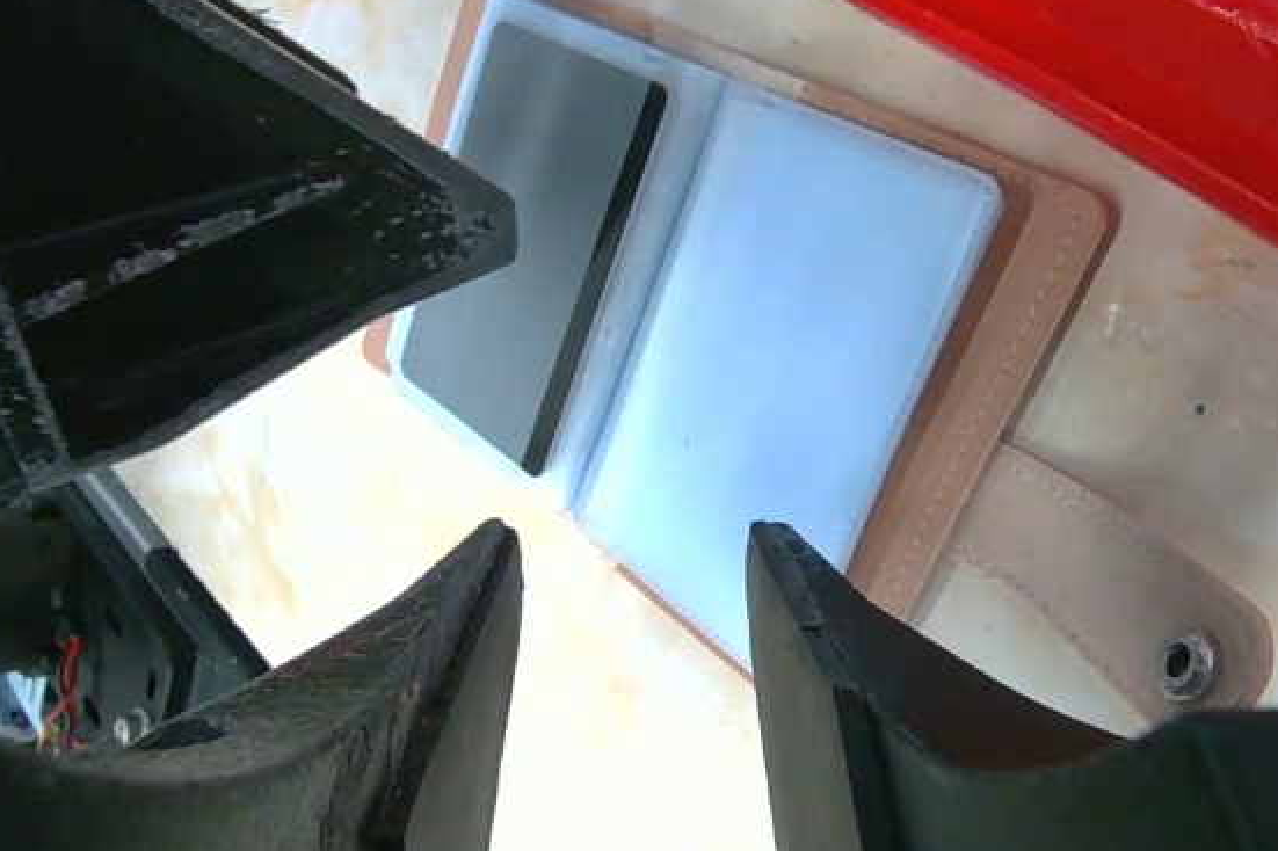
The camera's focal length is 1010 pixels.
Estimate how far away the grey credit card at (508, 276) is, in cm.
22.2
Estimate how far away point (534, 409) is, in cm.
21.5
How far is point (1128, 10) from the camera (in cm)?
11.3
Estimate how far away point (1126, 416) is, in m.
0.151
